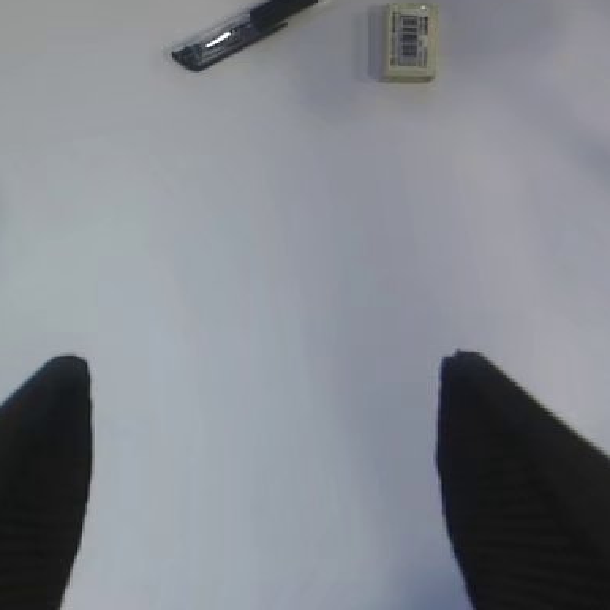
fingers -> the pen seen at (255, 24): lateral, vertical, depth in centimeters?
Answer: left by 0.2 cm, up by 2.5 cm and forward by 24.4 cm
